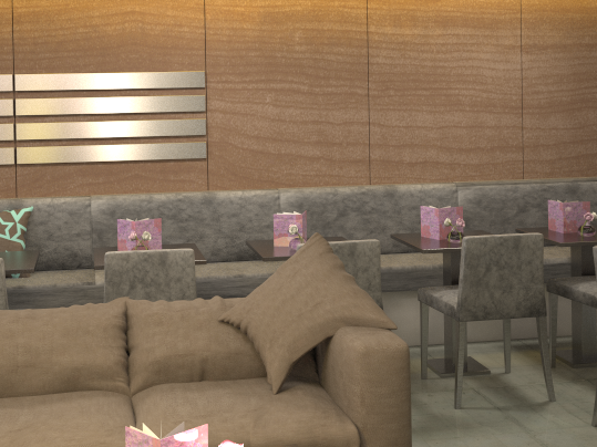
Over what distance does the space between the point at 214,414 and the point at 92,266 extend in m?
2.38

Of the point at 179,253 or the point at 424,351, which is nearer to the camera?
the point at 179,253

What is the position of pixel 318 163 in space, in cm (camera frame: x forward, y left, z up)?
(575, -12, 36)

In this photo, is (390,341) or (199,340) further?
(199,340)

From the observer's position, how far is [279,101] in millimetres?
5658

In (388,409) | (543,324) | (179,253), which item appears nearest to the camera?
(388,409)

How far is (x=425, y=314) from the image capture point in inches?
192

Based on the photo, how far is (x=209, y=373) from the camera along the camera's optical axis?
351 cm

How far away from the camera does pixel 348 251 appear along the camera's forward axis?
430cm

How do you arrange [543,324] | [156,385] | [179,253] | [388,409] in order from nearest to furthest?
[388,409]
[156,385]
[179,253]
[543,324]

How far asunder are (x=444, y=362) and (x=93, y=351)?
2236 mm

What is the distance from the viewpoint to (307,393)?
339 centimetres

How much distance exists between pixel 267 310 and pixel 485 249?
1.35m

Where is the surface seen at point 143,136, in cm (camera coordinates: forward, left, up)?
(550, 88, 49)

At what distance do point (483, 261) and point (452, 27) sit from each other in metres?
1.94

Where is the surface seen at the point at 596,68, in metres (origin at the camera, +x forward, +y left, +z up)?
(6.05, -1.84, 0.96)

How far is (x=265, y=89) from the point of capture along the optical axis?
5631 millimetres

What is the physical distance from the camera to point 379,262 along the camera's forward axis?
14.3 ft

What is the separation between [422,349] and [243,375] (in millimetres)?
1570

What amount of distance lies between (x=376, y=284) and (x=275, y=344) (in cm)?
106

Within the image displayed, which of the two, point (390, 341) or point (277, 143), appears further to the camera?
point (277, 143)

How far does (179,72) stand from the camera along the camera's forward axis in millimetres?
5498

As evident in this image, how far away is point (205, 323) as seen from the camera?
3535 millimetres
